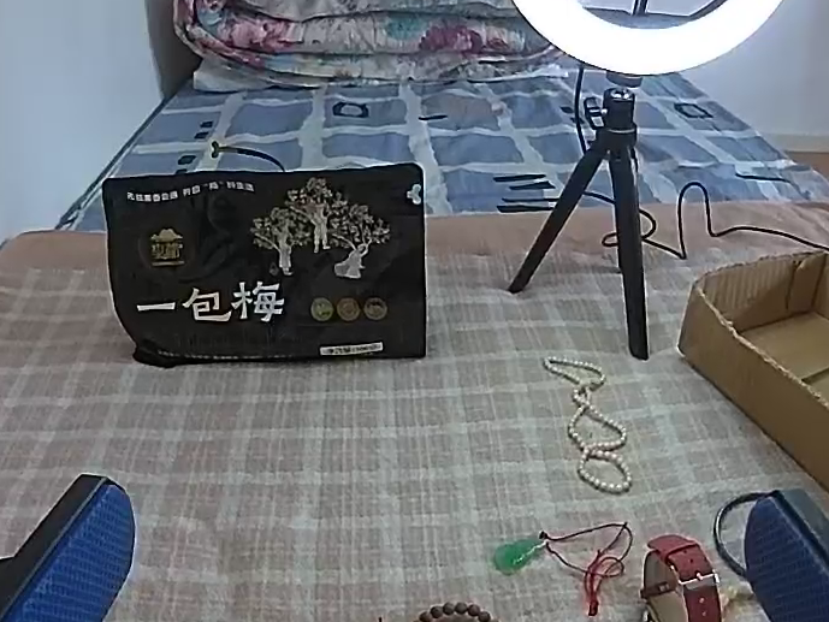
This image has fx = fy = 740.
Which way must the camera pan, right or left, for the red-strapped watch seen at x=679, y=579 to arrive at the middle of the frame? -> Right.
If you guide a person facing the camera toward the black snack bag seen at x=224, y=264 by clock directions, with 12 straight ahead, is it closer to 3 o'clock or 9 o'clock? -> 3 o'clock.
